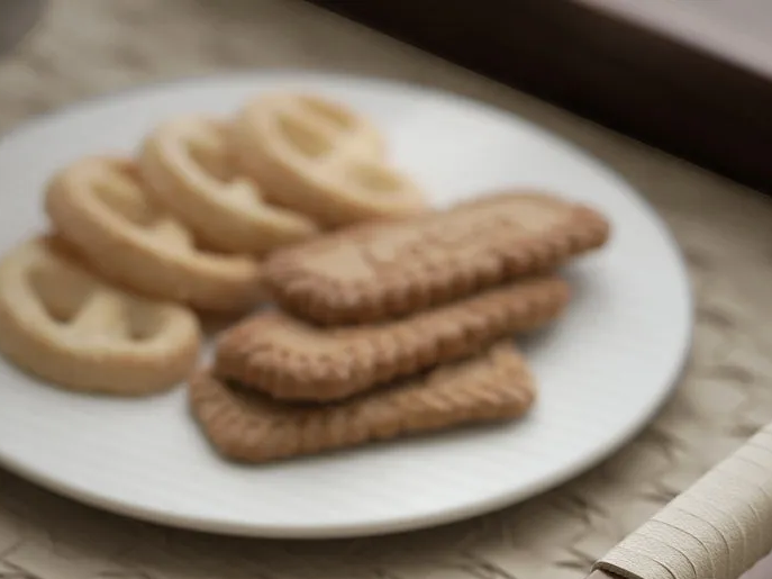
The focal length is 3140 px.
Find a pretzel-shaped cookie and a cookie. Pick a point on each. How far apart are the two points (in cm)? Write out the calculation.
Pretzel-shaped cookie: pixel (143, 241), depth ≈ 65.3 cm
Cookie: pixel (377, 346), depth ≈ 62.8 cm
Gap in the image plane ≈ 5.4 cm
Depth gap = 65.3 − 62.8 = 2.5 cm
Total distance = √(gap in the image plane² + depth gap²) = √(5.4² + 2.5²) = 6.0 cm
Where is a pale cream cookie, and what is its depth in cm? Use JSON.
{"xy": [82, 326], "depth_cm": 64.9}
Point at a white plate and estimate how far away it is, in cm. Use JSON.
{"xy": [314, 491], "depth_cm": 62.0}
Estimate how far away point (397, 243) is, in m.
0.652
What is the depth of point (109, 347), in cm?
64.0
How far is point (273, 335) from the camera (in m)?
0.629
